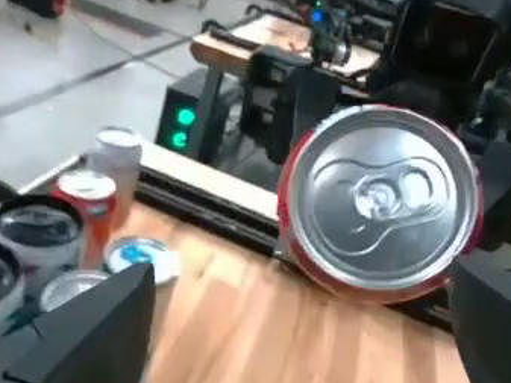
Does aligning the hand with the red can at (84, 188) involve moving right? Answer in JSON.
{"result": false}

